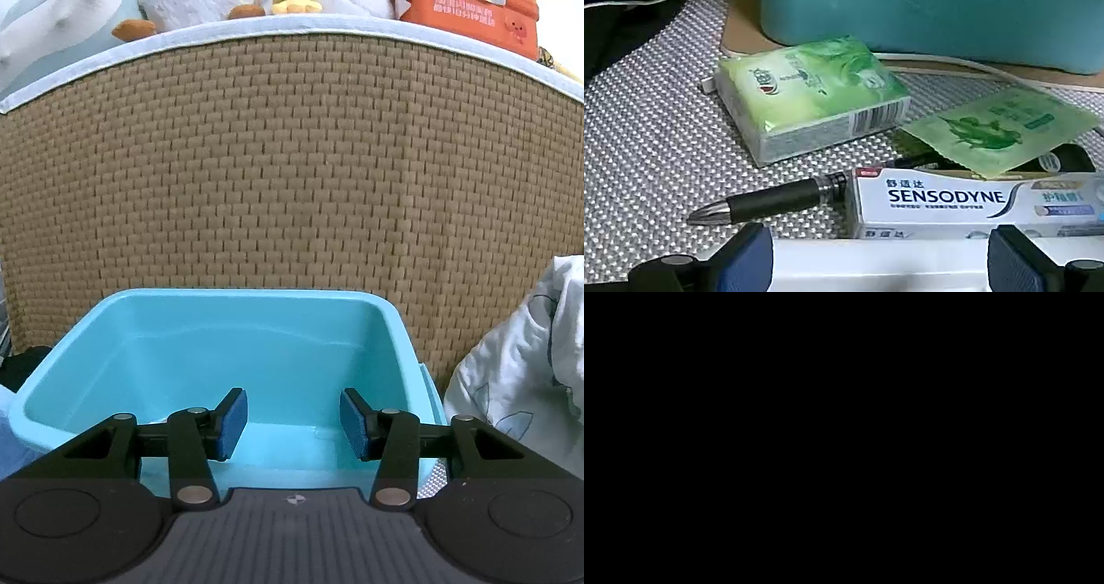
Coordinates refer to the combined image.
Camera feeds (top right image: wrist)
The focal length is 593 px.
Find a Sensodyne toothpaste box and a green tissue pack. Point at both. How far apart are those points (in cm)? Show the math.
Sensodyne toothpaste box: pixel (989, 200), depth ≈ 22.8 cm
Green tissue pack: pixel (811, 96), depth ≈ 25.5 cm
Offset in the image plane ≈ 8.4 cm
Depth offset = 25.5 − 22.8 = 2.7 cm
Distance = √(offset in the image plane² + depth offset²) = √(8.4² + 2.7²) = 8.8 cm
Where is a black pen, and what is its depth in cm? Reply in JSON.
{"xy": [769, 200], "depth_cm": 22.6}
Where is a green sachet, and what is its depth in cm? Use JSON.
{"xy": [998, 128], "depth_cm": 27.5}
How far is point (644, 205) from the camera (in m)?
0.222
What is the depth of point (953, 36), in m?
0.322
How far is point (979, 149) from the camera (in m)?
0.255
